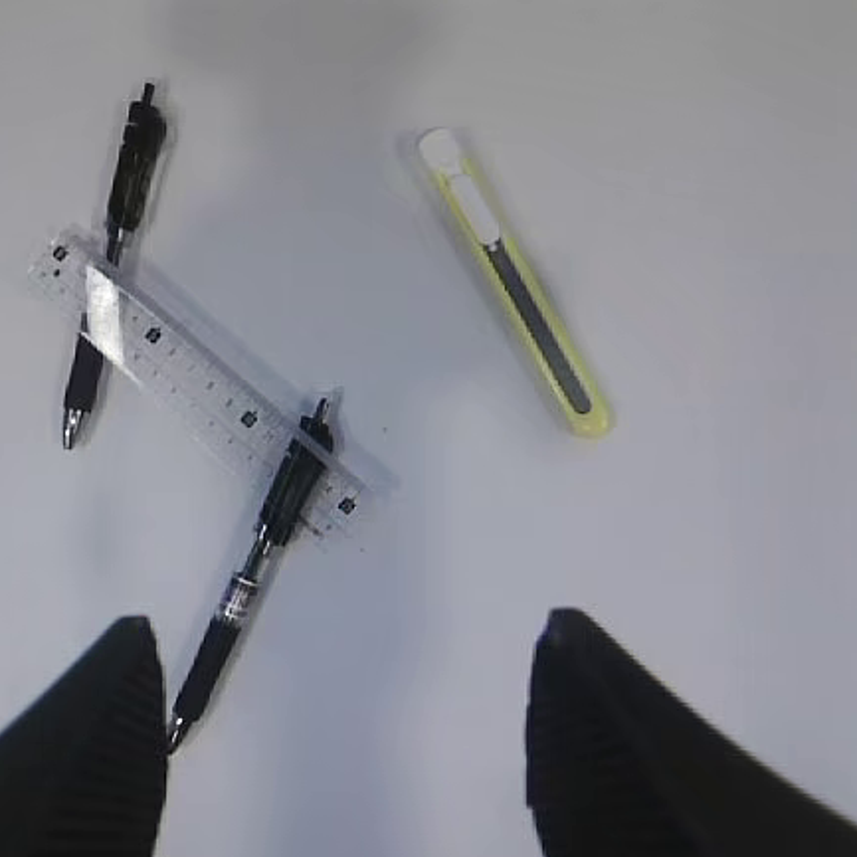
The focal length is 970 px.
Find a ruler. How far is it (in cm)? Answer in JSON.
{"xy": [139, 327], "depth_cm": 37.4}
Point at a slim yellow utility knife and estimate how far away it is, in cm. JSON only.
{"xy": [539, 327], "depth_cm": 35.6}
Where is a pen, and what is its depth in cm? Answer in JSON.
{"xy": [297, 474], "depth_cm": 36.2}
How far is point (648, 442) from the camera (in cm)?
35.6
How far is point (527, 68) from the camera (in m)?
0.367
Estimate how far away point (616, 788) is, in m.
0.087
